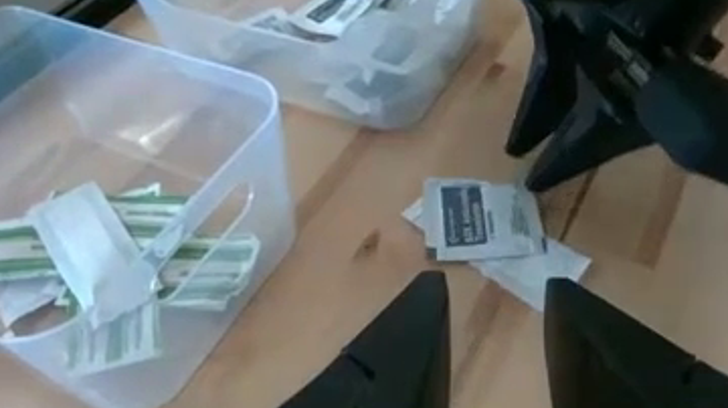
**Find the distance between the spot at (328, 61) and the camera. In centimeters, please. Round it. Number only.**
35

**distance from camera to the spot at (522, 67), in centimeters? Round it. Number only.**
39

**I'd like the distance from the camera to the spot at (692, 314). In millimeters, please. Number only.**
268

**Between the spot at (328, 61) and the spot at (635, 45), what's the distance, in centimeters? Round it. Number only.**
16

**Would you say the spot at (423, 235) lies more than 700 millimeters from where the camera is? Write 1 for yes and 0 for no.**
0

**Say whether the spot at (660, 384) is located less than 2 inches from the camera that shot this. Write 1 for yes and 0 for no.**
0

